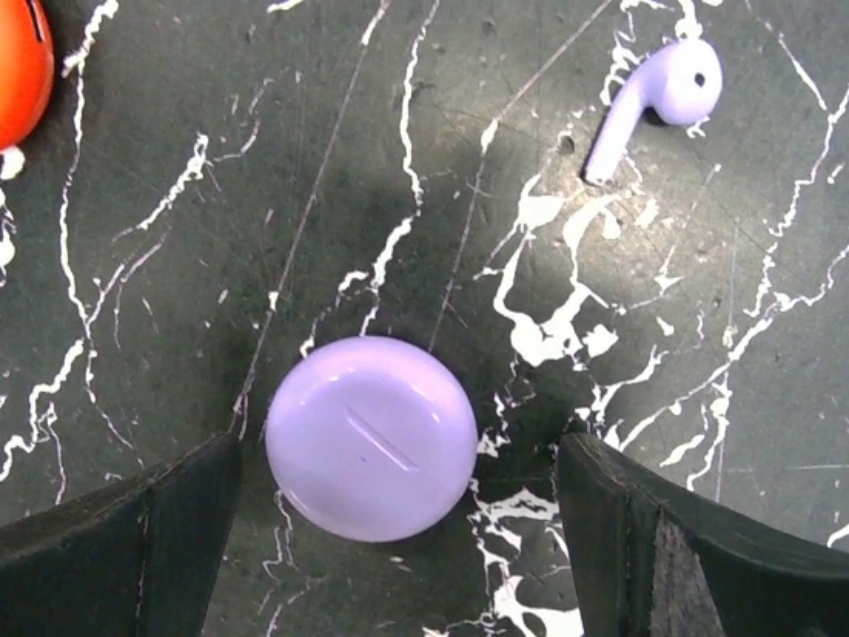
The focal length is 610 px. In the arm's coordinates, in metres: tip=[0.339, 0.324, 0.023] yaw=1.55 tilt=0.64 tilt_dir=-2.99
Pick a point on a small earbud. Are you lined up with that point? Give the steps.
Small earbud: pixel (678, 84)
Spot straight below the gripper: (398, 444)
Gap right in the picture ~ 0.057 m
Gap up in the picture ~ 0.080 m
Picture right, in the arm's axes = (cos(yaw), sin(yaw)) = (cos(1.55), sin(1.55)) = (0.021, 1.000)
Picture up, in the arm's axes = (-sin(yaw), cos(yaw)) = (-1.000, 0.021)
Move = gap right * picture right + gap up * picture up = 0.057 * (0.021, 1.000) + 0.080 * (-1.000, 0.021) = (-0.079, 0.059) m
Target = tip + move = (0.339, 0.324) + (-0.079, 0.059) = (0.260, 0.383) m
Distance to move = sqrt((-0.079)**2 + 0.059**2) = 0.099 m
Lined up (within 0.02 m)? 0.099 >= 0.02, so no
